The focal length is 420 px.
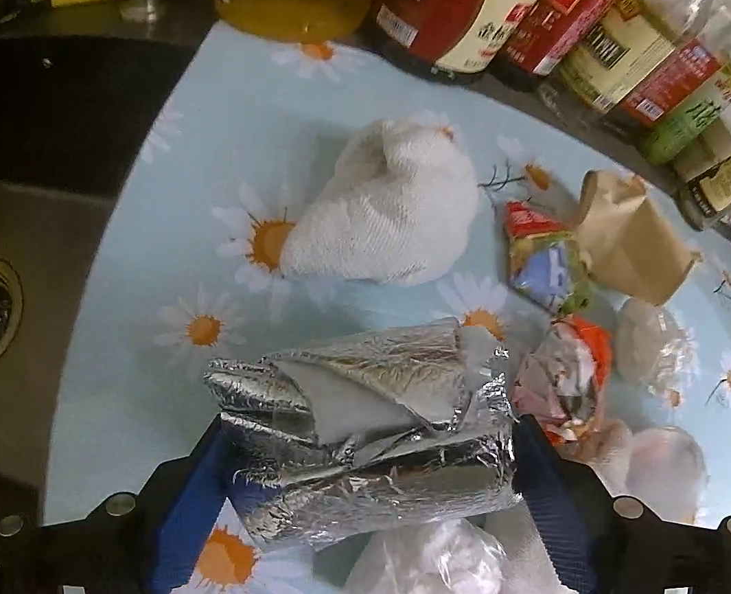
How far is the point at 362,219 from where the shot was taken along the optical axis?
15.8 centimetres

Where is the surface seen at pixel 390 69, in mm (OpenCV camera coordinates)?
(17, -158, 265)

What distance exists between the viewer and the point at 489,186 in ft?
0.82

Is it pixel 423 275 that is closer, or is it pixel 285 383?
pixel 285 383

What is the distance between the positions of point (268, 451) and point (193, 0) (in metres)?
0.30

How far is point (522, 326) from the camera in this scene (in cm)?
21.6

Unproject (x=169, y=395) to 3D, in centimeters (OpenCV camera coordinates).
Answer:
(-7.6, 3.7, 14.8)

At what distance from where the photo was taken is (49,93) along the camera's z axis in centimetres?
23.2

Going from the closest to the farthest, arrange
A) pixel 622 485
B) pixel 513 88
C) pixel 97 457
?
pixel 97 457
pixel 622 485
pixel 513 88

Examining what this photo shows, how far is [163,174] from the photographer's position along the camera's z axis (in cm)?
18.0

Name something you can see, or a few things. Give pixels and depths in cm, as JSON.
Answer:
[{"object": "daisy-print tablecloth", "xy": [212, 238], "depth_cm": 17.8}, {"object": "crumpled red-white wrapper", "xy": [562, 382], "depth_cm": 16.5}, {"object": "colourful wrapper", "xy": [541, 266], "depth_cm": 21.3}, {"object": "white cloth wad", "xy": [384, 211], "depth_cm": 15.8}, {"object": "brown paper bag", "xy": [631, 238], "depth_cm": 22.5}]

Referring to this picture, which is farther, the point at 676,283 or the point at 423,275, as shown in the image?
the point at 676,283

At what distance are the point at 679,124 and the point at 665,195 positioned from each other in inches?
3.06

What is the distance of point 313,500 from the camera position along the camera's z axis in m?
0.09

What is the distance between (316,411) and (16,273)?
1.286ft

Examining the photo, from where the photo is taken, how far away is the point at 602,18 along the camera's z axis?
0.773ft

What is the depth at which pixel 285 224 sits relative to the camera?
0.631 ft

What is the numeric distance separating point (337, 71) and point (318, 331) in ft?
0.57
